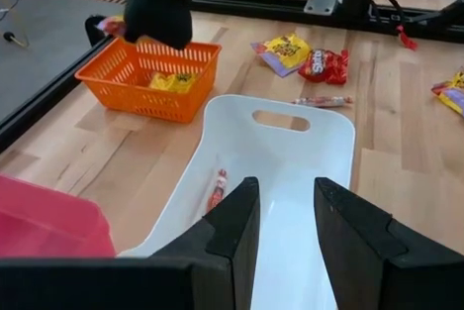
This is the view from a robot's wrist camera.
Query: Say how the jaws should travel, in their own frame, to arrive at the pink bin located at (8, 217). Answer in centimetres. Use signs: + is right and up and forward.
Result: (-25.7, -12.8, 16.8)
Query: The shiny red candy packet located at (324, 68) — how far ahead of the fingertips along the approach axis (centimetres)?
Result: 35.9
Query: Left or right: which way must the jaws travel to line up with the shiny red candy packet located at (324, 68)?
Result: right
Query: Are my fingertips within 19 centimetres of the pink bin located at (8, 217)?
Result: nope
